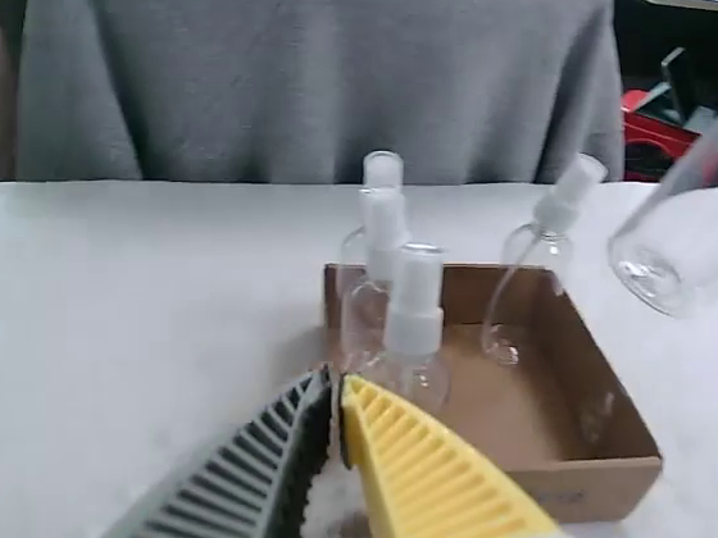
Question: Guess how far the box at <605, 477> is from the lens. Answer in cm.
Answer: 27.9 cm

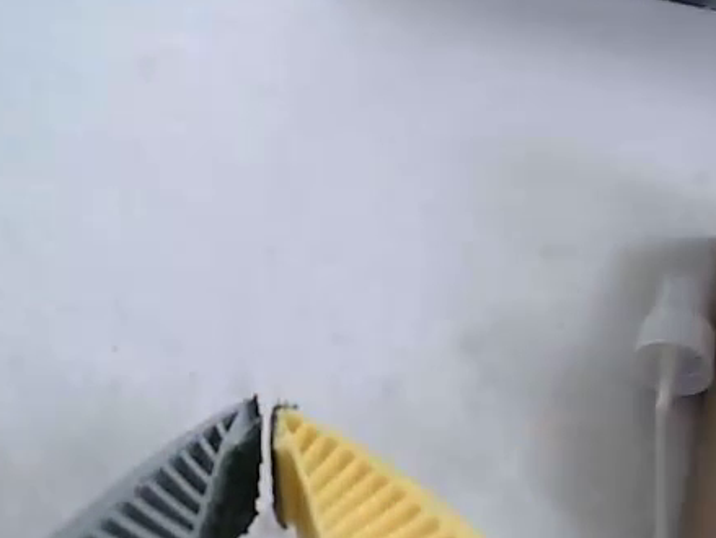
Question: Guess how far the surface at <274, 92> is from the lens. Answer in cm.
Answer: 34.3 cm

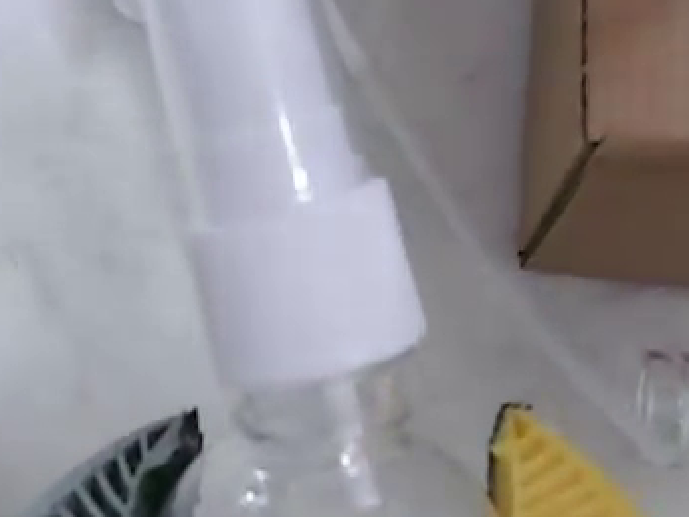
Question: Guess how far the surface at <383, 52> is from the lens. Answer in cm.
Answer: 19.9 cm

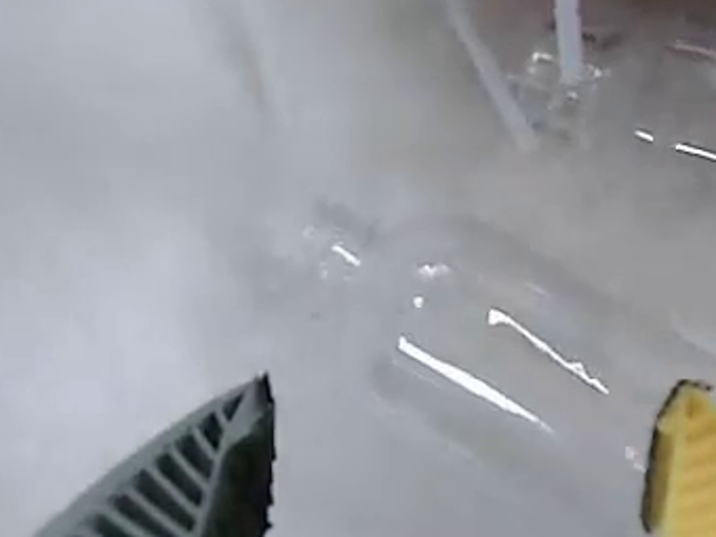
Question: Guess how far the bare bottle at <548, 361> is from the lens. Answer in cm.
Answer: 19.5 cm

